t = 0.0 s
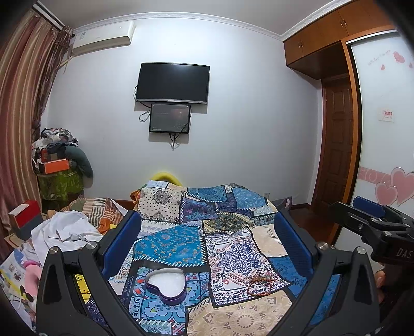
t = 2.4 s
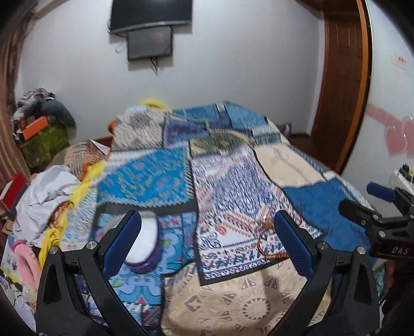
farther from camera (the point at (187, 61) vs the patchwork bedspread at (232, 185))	the point at (187, 61)
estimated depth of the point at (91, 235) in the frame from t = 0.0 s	2.0 ft
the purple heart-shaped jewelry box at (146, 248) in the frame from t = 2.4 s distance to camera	0.6 ft
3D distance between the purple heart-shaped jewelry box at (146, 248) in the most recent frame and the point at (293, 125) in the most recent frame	7.4 ft
